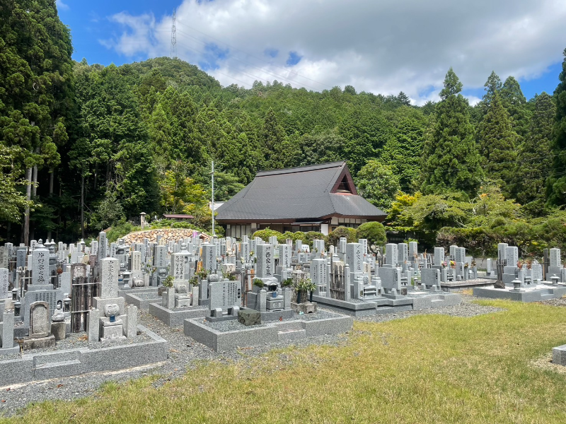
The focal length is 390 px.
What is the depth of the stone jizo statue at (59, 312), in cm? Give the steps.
Edge pixels: (58, 304), (58, 322)
Real size ≈ 27.9 cm
Size in pixels = 322 − 304 = 18 px
Depth = focal length × real size ÷ size in pixels = 390 × 27.9 ÷ 18 = 604.5 cm
